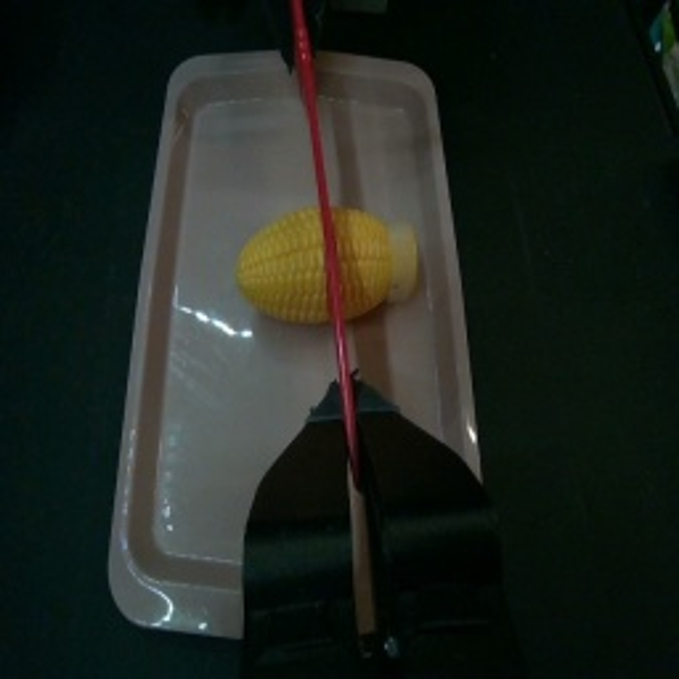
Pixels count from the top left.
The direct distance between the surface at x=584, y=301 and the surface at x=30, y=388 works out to 11.1 inches.
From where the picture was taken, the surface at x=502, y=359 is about 8.3 inches away.
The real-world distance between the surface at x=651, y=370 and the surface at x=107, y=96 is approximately 12.7 inches.
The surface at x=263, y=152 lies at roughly 9.2 inches from the camera.
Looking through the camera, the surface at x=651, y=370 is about 8.4 inches away.
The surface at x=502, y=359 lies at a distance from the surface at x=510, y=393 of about 0.5 inches.
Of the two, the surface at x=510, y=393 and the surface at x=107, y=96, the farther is the surface at x=107, y=96.
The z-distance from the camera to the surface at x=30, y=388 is 7.6 inches.
